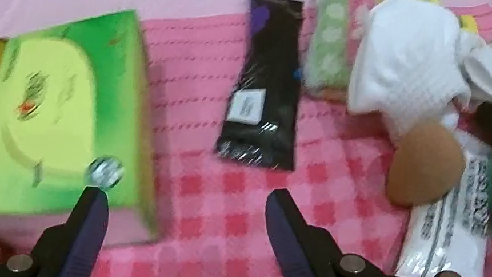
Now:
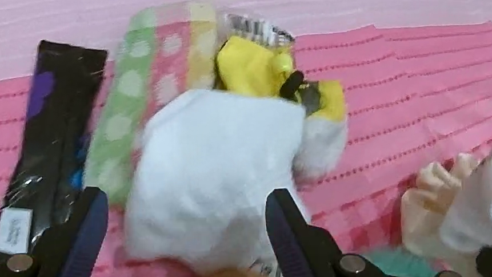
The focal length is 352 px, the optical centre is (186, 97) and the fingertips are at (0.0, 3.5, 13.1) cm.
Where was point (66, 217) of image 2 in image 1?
[291, 97]
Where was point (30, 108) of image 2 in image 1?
[253, 28]
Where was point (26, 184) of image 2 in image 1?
[258, 72]
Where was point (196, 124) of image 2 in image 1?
[401, 12]
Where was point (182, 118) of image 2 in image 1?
[394, 6]
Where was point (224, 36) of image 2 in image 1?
out of view
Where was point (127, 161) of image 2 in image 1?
[343, 54]
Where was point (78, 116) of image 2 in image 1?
[289, 38]
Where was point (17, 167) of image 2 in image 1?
[247, 64]
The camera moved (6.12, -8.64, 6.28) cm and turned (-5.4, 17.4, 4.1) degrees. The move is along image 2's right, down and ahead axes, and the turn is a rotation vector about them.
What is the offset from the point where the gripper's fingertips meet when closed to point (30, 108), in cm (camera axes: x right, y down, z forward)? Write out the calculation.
Match in image 1: (253, 28)
Lens distortion: noticeable, but triangulation still works here
With the camera's turn undone = (253, 28) rotated by (5.4, -17.4, -4.1) degrees = (139, -7)
Shift in y = -7 - 108 = -115 px
Pixels from centre = -7 - 97 = -104 px
Depth = (focal length * move down - pixels from centre * move ahead) / shift = (352 * (-8.64) - (-104) * 6.28) / (-115) = (-3041.28 - (-653.12)) / (-115) = -2388.16 / (-115) = 20.8 cm
Right of the camera ~ -9.9 cm
Down from the camera ~ 0.7 cm
From the fingertips = (right, down, depth) - fingertips = (-9.9, 0.7, 20.8) - (0.0, 3.5, 13.1) = (-9.9, -2.8, 7.7) cm
Between the fingers? no
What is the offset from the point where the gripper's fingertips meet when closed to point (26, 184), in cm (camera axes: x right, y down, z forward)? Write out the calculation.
Match in image 1: (258, 72)
Lens distortion: noticeable, but triangulation still works here
With the camera's turn undone = (258, 72) rotated by (5.4, -17.4, -4.1) degrees = (147, 37)
Shift in y = 37 - 184 = -147 px
Pixels from centre = 37 - 97 = -60 px
Depth = (focal length * move down - pixels from centre * move ahead) / shift = (352 * (-8.64) - (-60) * 6.28) / (-147) = (-3041.28 - (-376.8)) / (-147) = -2664.48 / (-147) = 18.1 cm
Right of the camera ~ -9.1 cm
Down from the camera ~ 4.9 cm
From the fingertips = (right, down, depth) - fingertips = (-9.1, 4.9, 18.1) - (0.0, 3.5, 13.1) = (-9.1, 1.4, 5.0) cm
Between the fingers? no
